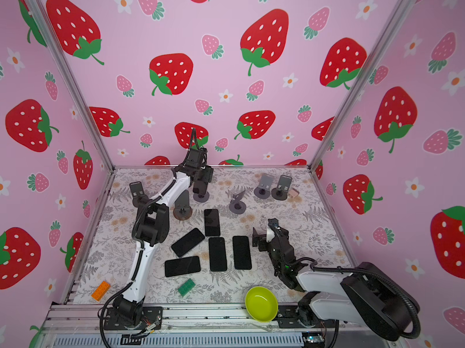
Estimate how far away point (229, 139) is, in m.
1.135
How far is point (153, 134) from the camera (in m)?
1.108
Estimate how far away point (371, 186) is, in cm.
84.4
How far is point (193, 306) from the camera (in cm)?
78.8
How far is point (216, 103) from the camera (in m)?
0.978
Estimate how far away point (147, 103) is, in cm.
98.4
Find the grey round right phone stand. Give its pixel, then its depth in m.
(262, 190), 1.104 m
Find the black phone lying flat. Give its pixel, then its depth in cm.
(218, 263), 88.1 cm
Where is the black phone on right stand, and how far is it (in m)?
(241, 257), 0.894 m
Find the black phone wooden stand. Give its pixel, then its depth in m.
(194, 237), 0.952 m
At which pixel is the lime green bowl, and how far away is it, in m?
(261, 303), 0.778 m
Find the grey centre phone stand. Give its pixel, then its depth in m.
(236, 205), 1.043 m
